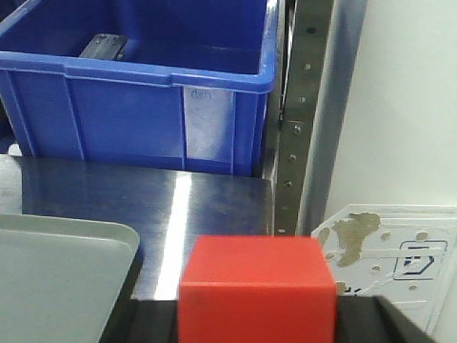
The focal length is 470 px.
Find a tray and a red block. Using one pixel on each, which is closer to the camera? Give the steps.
Tray: at (37, 280), depth ≈ 42.2 cm
Red block: at (257, 303), depth ≈ 9.4 cm
Depths: 9.4 < 42.2
Closer: red block
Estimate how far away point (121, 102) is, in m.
0.560
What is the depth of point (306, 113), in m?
0.741
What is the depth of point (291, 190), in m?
0.822
